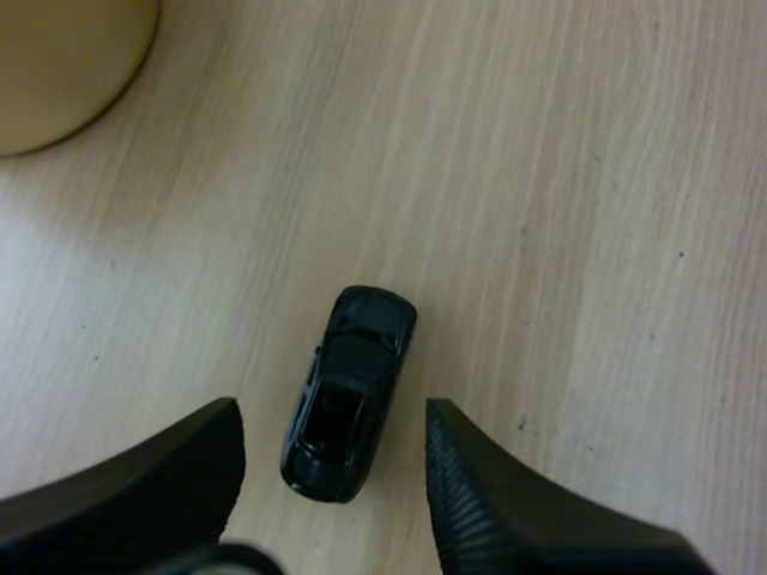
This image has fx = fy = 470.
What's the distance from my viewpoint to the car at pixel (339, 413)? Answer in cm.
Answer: 13.9
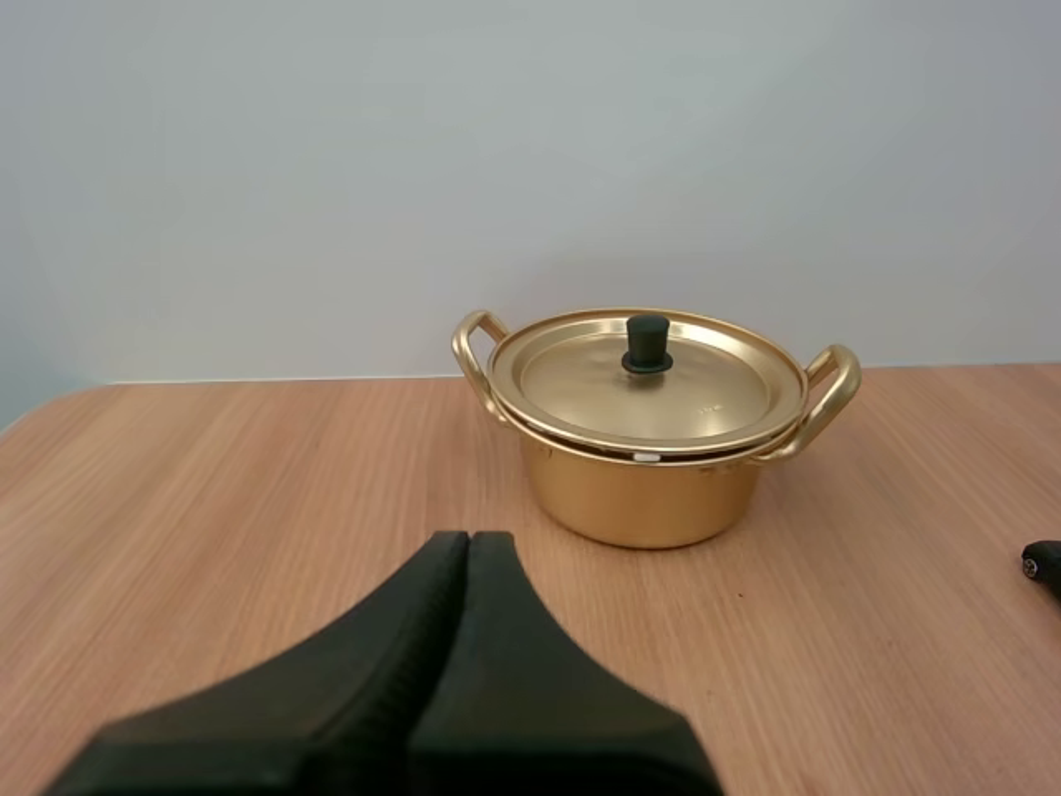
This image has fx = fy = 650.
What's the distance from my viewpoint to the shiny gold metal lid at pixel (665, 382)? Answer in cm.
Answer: 33.4
